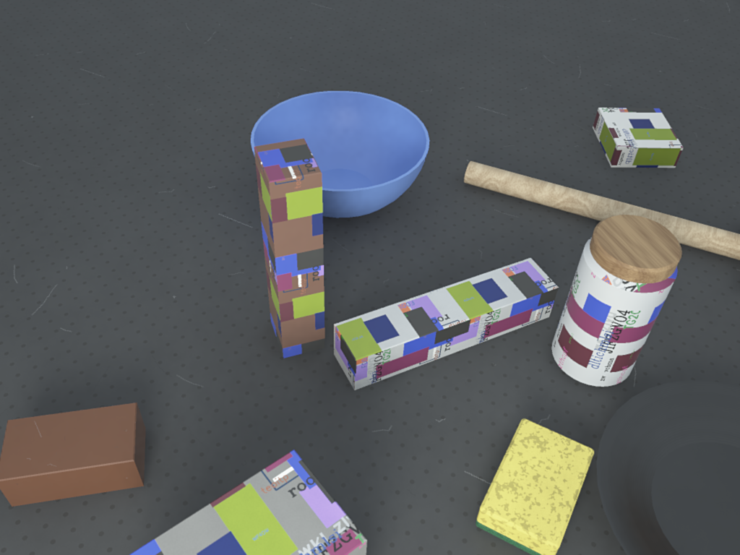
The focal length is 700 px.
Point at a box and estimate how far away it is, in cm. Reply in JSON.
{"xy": [293, 243], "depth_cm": 51.9}
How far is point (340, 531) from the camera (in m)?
0.395
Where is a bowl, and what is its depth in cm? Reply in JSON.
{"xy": [351, 146], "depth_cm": 80.9}
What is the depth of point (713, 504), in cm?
51.8
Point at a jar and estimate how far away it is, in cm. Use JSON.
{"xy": [615, 298], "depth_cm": 52.1}
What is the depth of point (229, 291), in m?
0.662
